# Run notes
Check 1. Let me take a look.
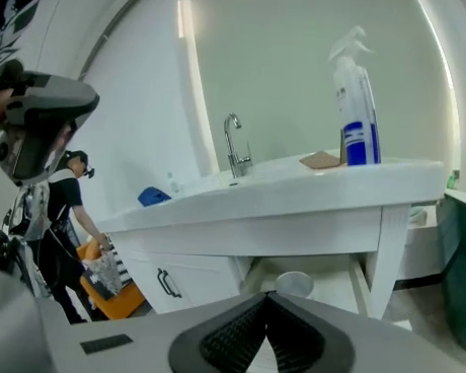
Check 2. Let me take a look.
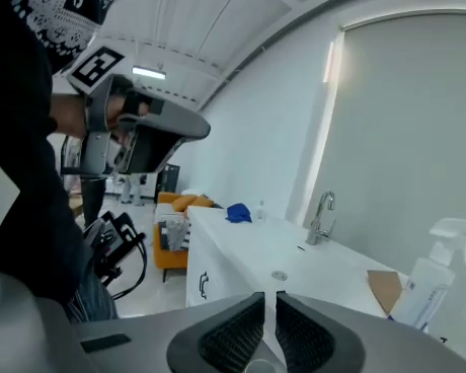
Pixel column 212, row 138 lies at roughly two hundred fifty-seven centimetres from the camera.
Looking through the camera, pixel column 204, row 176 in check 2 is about two hundred fifty-four centimetres away.
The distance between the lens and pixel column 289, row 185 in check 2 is eighty-nine centimetres.
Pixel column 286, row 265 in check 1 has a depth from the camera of thirty-five centimetres.
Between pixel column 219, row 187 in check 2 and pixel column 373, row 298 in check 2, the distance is one hundred seventy-eight centimetres.
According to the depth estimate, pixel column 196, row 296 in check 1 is forty-two centimetres from the camera.
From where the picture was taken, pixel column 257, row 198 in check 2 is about one hundred fifteen centimetres away.
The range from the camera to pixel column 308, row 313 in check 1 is six centimetres.
